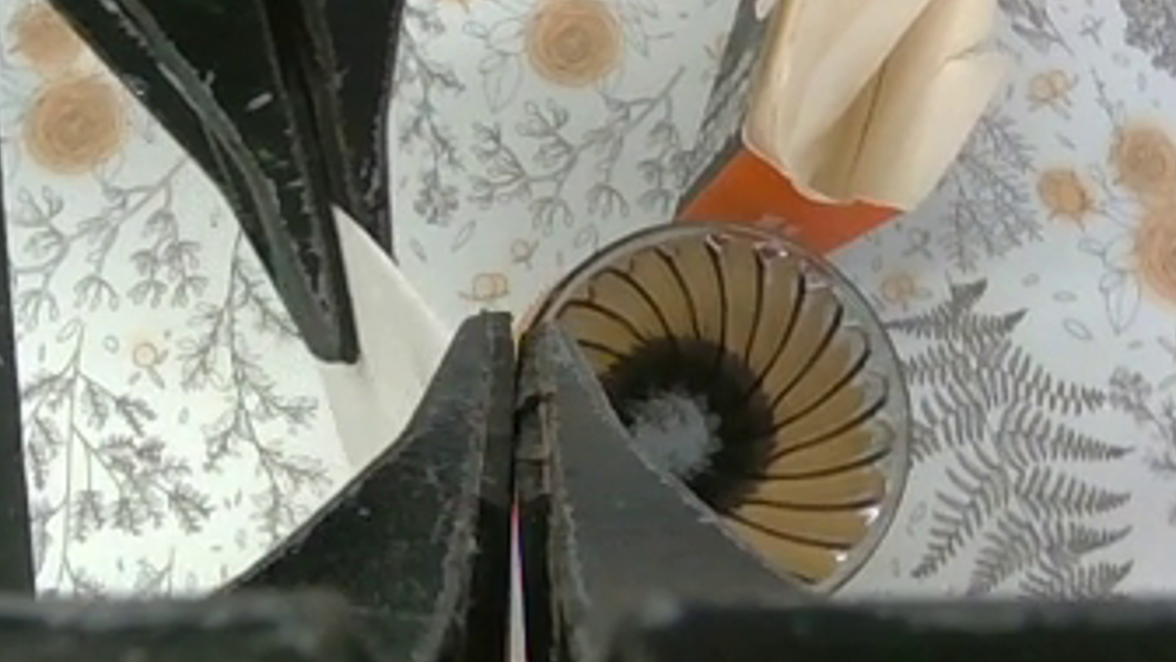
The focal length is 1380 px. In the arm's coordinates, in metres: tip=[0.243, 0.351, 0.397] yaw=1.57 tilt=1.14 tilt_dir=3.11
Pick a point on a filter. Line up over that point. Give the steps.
Filter: pixel (393, 341)
Where the gripper would land: (449, 493)
Offset right in the picture ≈ -0.014 m
Offset up in the picture ≈ 0.007 m
Picture right, in the arm's axes = (cos(yaw), sin(yaw)) = (cos(1.57), sin(1.57)) = (0.001, 1.000)
Picture up, in the arm's axes = (-sin(yaw), cos(yaw)) = (-1.000, 0.001)
Move = offset right × picture right + offset up × picture up = -0.014 × (0.001, 1.000) + 0.007 × (-1.000, 0.001) = (-0.007, -0.014) m
New position = tip + move = (0.243, 0.351) + (-0.007, -0.014) = (0.236, 0.337) m
Length of the move = √((-0.007)² + (-0.014)²) = 0.016 m
Lined up already (within 0.02 m)? 0.016 < 0.02, so yes
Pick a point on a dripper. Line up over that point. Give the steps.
Dripper: pixel (743, 394)
Where the gripper would land: (449, 493)
Offset right in the picture ≈ 0.089 m
Offset up in the picture ≈ 0.025 m
Picture right, in the arm's axes = (cos(yaw), sin(yaw)) = (cos(1.57), sin(1.57)) = (0.001, 1.000)
Picture up, in the arm's axes = (-sin(yaw), cos(yaw)) = (-1.000, 0.001)
Move = offset right × picture right + offset up × picture up = 0.089 × (0.001, 1.000) + 0.025 × (-1.000, 0.001) = (-0.025, 0.089) m
New position = tip + move = (0.243, 0.351) + (-0.025, 0.089) = (0.218, 0.440) m
Length of the move = √((-0.025)² + 0.089²) = 0.092 m
Lined up already (within 0.02 m)? 0.092 ≥ 0.02, so no
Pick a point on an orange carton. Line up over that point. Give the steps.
Orange carton: pixel (848, 29)
Where the gripper would land: (449, 493)
Offset right in the picture ≈ 0.126 m
Offset up in the picture ≈ 0.140 m
Picture right, in the arm's axes = (cos(yaw), sin(yaw)) = (cos(1.57), sin(1.57)) = (0.001, 1.000)
Picture up, in the arm's axes = (-sin(yaw), cos(yaw)) = (-1.000, 0.001)
Move = offset right × picture right + offset up × picture up = 0.126 × (0.001, 1.000) + 0.140 × (-1.000, 0.001) = (-0.140, 0.126) m
New position = tip + move = (0.243, 0.351) + (-0.140, 0.126) = (0.103, 0.477) m
Length of the move = √((-0.140)² + 0.126²) = 0.188 m
Lined up already (within 0.02 m)? 0.188 ≥ 0.02, so no
